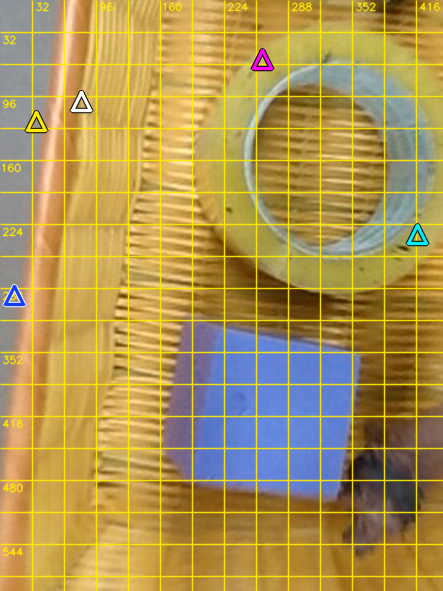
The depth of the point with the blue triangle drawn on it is 38.3 centimetres.
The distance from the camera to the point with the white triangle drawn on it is 32.1 centimetres.
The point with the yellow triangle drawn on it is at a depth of 37.7 centimetres.
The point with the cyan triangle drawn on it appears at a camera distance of 35.4 centimetres.
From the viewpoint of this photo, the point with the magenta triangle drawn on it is 33.5 centimetres away.
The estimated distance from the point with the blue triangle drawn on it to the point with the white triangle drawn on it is 10.3 centimetres.
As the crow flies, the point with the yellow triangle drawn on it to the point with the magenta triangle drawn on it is 10.8 centimetres.
